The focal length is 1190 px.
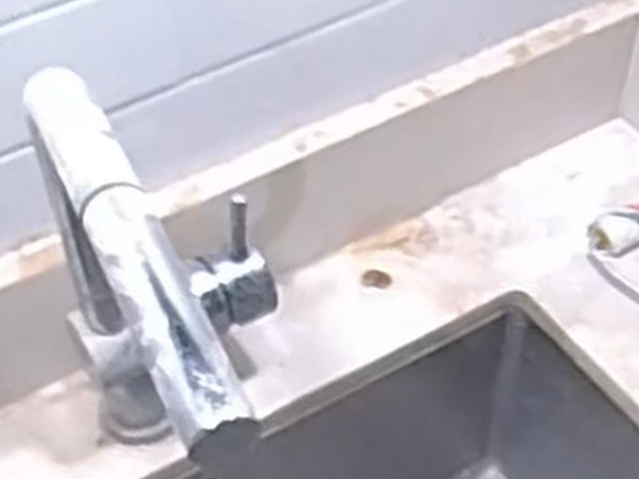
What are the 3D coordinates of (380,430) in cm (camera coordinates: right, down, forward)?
(4.4, 13.9, 85.4)

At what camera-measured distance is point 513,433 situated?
0.937 metres

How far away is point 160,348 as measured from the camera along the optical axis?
1.410 ft

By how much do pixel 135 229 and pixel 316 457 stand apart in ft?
1.327

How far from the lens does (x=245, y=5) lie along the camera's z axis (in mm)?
698

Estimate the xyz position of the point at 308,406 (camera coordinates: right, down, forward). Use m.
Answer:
(-0.007, 0.110, 0.779)

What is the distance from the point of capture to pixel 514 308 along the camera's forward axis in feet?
2.713

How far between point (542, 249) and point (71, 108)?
1.404 ft

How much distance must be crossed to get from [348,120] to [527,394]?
263mm

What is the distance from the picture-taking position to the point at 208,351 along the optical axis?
42.2 cm

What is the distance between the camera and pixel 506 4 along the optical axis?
81.7 cm

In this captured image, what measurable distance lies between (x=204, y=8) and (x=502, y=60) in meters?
0.244

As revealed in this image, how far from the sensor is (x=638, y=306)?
2.643 ft

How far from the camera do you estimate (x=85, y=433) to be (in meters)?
0.749

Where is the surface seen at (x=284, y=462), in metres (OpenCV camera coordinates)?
(-0.024, 0.153, 0.807)

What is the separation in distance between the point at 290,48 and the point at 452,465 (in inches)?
15.26

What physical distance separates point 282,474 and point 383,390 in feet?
0.302

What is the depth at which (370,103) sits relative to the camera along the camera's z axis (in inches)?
31.61
